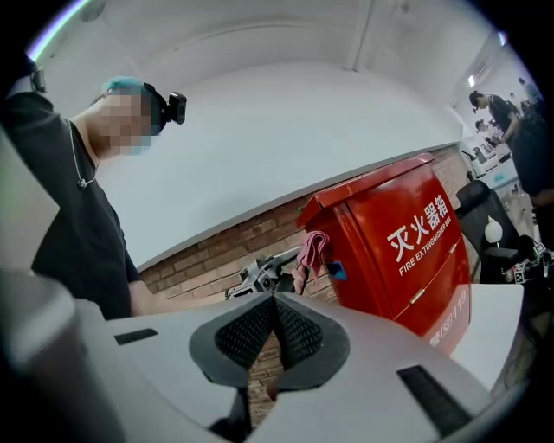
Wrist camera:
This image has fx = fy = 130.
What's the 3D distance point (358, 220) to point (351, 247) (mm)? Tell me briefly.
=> Roughly 41 millimetres.
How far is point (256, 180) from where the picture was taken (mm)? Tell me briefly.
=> It's 507 millimetres away.
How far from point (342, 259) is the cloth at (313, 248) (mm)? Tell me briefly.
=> It's about 53 millimetres.
